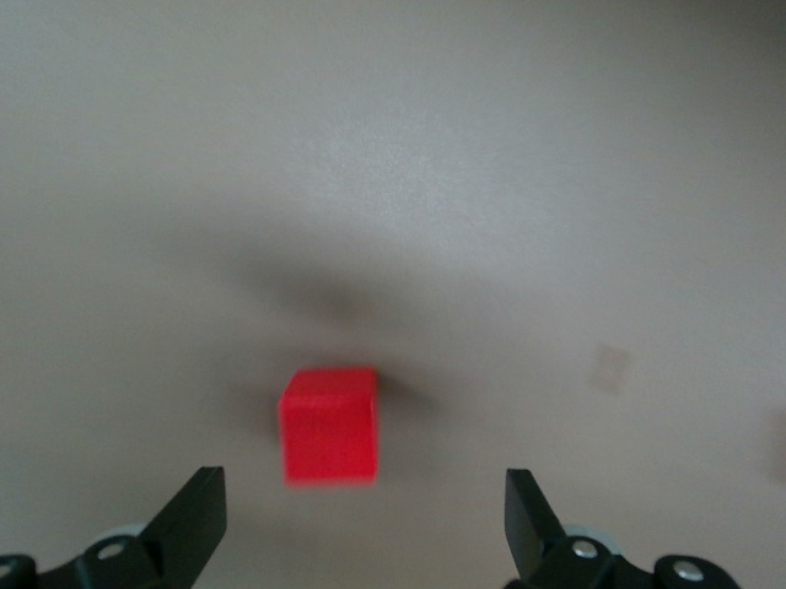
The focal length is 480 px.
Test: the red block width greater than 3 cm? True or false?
True.
